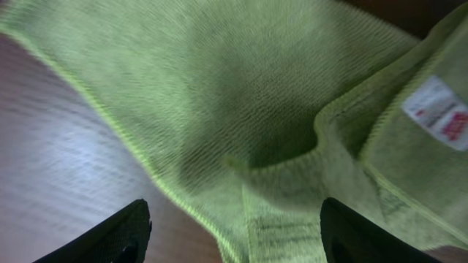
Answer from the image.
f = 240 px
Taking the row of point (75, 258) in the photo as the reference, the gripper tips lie above it.
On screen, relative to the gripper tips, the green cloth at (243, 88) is higher.
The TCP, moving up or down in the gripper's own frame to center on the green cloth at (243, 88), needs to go 3.7 centimetres up.
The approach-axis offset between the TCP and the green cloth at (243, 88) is 5.8 centimetres.
